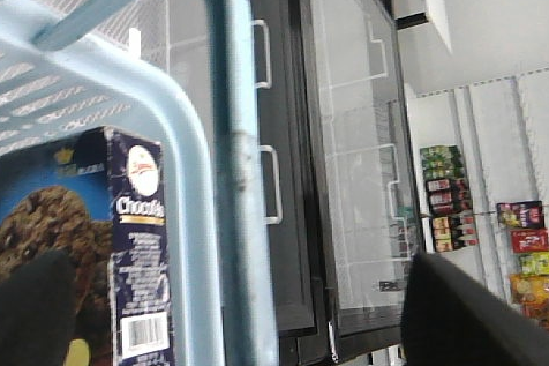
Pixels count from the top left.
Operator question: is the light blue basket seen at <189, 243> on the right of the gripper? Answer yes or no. no
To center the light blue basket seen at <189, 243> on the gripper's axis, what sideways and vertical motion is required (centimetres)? The in-plane displacement from the gripper axis to the light blue basket seen at <189, 243> amounts to 2.9 cm left and 9.0 cm down.
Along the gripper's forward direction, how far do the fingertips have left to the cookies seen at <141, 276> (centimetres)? For the fingertips to be even with the cookies seen at <141, 276>, the arm must advance 10.6 cm.
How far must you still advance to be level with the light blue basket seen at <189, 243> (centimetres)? Ignoring sideways offset, the light blue basket seen at <189, 243> is ahead of the fingertips along the approach axis by 16.7 cm.
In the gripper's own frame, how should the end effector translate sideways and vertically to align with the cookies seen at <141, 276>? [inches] The sideways and vertical offset from the gripper's axis to the cookies seen at <141, 276> is 1.7 in left and 2.7 in down.
